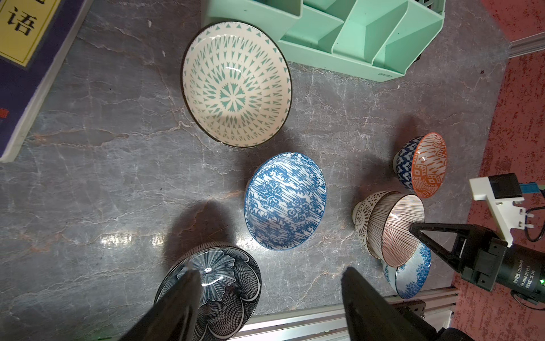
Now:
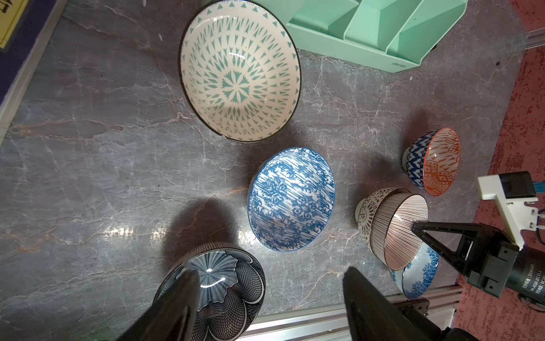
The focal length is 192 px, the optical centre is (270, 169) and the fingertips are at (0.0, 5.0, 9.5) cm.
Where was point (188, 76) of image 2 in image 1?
[189, 88]
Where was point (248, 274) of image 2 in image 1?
[245, 272]
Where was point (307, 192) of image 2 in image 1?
[301, 195]
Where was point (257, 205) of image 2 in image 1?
[253, 207]
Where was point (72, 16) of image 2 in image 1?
[85, 37]
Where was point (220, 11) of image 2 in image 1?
[217, 32]
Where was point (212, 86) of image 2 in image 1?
[211, 97]
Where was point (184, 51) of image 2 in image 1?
[185, 67]
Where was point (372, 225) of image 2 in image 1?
[368, 227]
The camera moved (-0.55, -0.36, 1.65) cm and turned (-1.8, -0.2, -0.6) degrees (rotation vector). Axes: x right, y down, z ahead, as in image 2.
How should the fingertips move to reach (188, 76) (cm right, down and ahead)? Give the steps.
Same point in image 1: (189, 88)
Lens distortion: small
Without the rotation = (189, 88) rotated by (1.8, 0.2, 0.6) degrees = (190, 80)
Parallax in y = 80 − 76 = 4 px, too small to triangulate
Depth ≈ 16.5 cm
Right of the camera ≈ -7.0 cm
Down from the camera ≈ -7.5 cm
Offset = (right, down, depth) − fingertips = (-7.0, -7.5, 16.5) − (0.0, 5.0, 9.5) = (-7.0, -12.5, 7.0) cm
Between the fingers? no
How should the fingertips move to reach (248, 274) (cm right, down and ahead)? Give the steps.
Same point in image 1: (245, 272)
Lens distortion: small
Without the rotation = (245, 272) rotated by (1.8, 0.2, 0.6) degrees = (245, 264)
Parallax in y = 264 − 274 = -10 px
Pixels from centre = 264 − 169 = 95 px
Depth = (focal length × move down − pixels from centre × move ahead) / parallax = (192 × (-0.36) − 95 × 1.65) / (-10) = (-69.12 − 156.75) / (-10) = -225.87 / (-10) = 22.6 cm
Right of the camera ≈ -2.5 cm
Down from the camera ≈ 11.6 cm
Offset = (right, down, depth) − fingertips = (-2.5, 11.6, 22.6) − (0.0, 5.0, 9.5) = (-2.5, 6.6, 13.1) cm
Between the fingers? no
